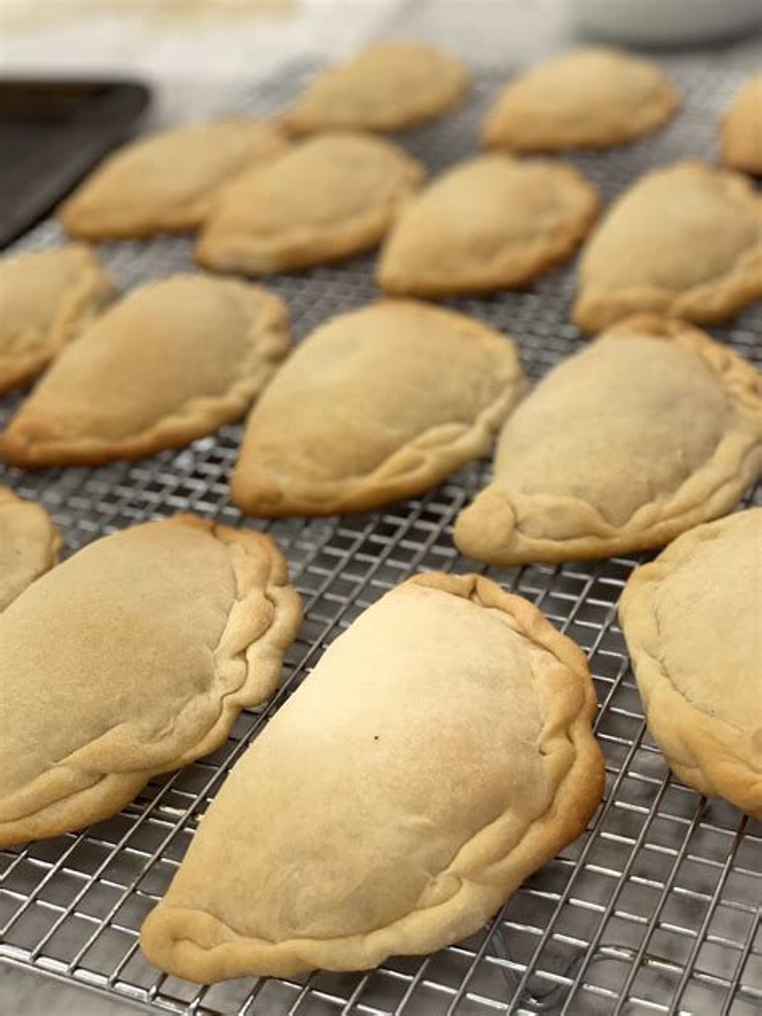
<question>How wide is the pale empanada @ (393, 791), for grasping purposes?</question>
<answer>Roughly 7.2 centimeters</answer>
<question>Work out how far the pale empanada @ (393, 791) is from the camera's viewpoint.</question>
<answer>Roughly 48.3 centimeters</answer>
